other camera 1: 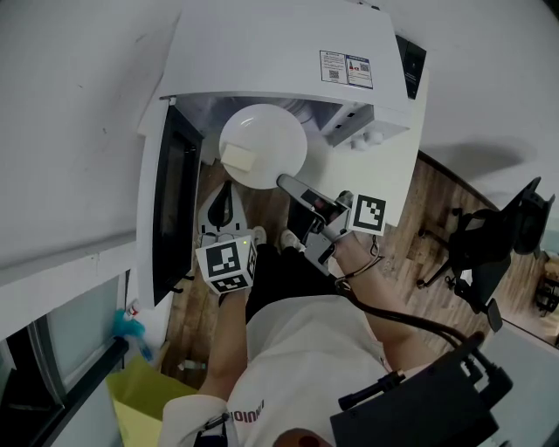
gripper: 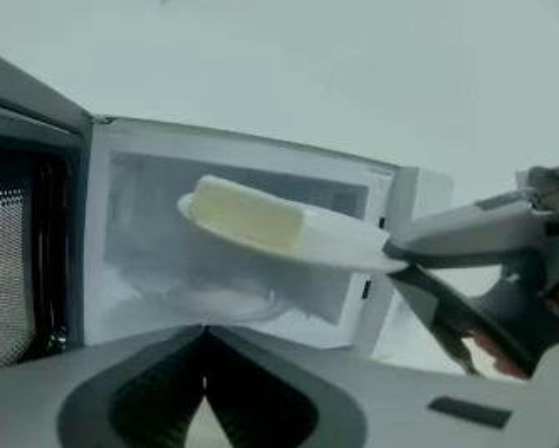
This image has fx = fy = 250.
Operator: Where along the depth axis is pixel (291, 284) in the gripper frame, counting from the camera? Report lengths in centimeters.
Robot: 41.8 cm.
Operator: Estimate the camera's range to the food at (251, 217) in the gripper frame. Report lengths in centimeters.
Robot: 11.5 cm.
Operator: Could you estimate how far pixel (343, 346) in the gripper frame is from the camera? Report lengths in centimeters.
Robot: 33.0 cm.
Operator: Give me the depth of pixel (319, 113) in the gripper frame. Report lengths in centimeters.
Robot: 62.5 cm.
